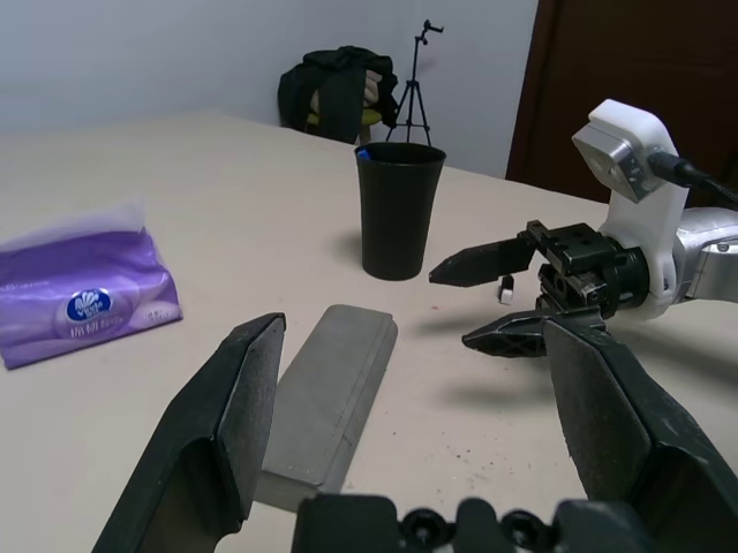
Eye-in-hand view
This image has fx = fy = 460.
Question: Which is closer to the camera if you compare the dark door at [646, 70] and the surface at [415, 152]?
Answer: The surface at [415, 152].

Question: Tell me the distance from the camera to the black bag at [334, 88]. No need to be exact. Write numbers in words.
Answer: One hundred sixty-three centimetres.

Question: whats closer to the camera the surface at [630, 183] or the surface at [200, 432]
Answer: The surface at [200, 432].

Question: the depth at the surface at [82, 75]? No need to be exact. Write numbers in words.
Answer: One hundred twenty-six centimetres.

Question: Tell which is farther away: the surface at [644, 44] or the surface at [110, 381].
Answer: The surface at [644, 44].

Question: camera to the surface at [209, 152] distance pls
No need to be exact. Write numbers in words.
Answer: Eighty-two centimetres.

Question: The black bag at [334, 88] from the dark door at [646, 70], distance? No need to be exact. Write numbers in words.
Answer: One hundred eighteen centimetres.

